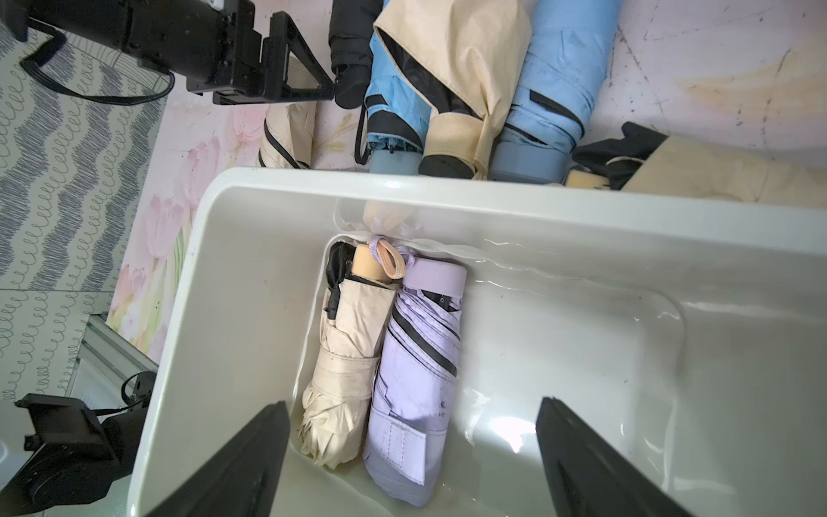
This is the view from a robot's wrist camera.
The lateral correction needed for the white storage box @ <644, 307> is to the right.
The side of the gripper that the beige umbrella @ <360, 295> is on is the left.
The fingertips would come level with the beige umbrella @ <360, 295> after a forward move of 12.5 centimeters.
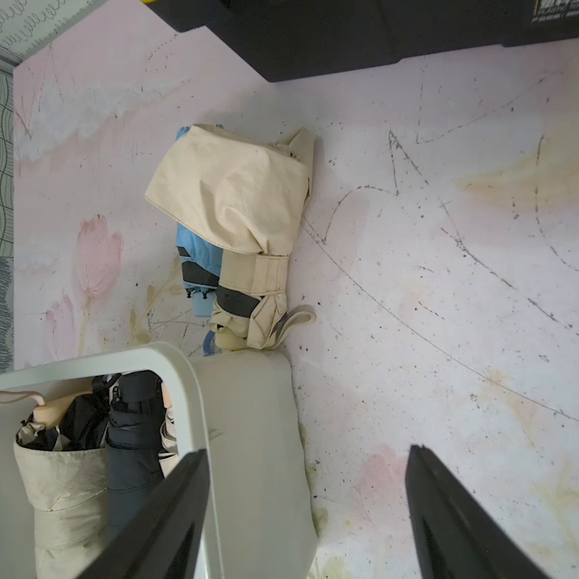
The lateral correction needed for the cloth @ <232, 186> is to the left.
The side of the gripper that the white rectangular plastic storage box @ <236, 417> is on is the left.
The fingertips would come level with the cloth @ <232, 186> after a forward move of 16.5 centimeters.
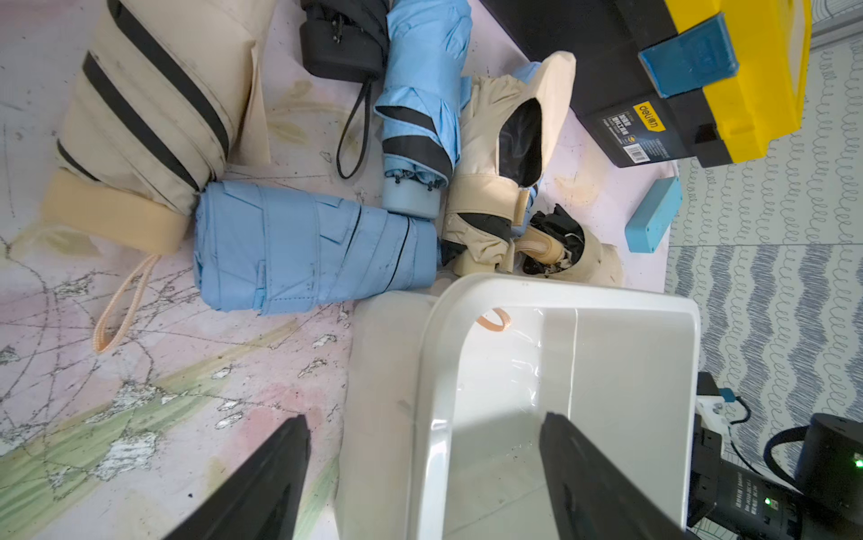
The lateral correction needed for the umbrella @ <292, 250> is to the left.
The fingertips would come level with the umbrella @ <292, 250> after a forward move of 9.9 centimeters.
